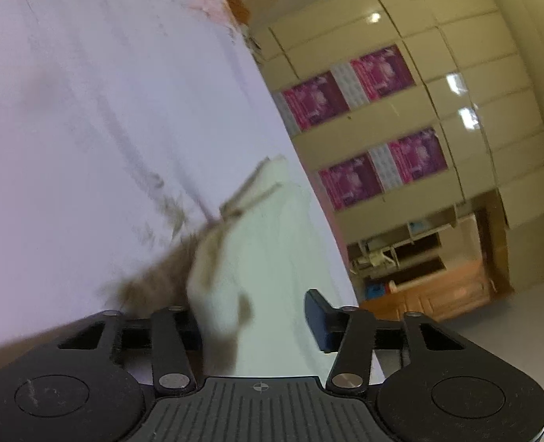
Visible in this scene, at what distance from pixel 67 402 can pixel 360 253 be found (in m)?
2.964

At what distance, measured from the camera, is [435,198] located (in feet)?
7.421

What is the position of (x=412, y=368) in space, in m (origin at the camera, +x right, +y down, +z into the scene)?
(0.036, 0.037, 0.061)

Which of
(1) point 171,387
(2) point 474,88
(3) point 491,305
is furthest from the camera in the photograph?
(3) point 491,305

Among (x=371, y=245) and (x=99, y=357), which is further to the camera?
(x=371, y=245)

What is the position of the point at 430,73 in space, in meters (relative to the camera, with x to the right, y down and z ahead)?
(1.293, -1.197, 1.925)

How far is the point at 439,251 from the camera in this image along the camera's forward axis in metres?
4.451

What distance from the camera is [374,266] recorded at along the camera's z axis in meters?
4.427

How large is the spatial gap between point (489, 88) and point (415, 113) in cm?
79.2

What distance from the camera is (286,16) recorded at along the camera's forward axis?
201.2 centimetres

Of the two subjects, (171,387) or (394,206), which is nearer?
(171,387)

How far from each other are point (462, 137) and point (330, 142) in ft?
3.825

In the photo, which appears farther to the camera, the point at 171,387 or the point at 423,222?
the point at 423,222

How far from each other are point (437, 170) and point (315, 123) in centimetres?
110.5

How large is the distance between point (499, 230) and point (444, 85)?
59.71 inches

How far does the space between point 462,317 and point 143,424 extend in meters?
3.336

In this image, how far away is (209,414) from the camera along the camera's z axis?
0.050 metres

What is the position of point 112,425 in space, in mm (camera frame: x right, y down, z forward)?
(-31, 40, 41)

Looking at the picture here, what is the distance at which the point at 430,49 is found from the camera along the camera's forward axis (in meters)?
1.850

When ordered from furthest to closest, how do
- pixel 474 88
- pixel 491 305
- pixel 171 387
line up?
1. pixel 491 305
2. pixel 474 88
3. pixel 171 387

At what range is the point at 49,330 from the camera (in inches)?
2.83

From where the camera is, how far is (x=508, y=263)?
88.16 inches

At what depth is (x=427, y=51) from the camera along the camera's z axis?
1.861 meters
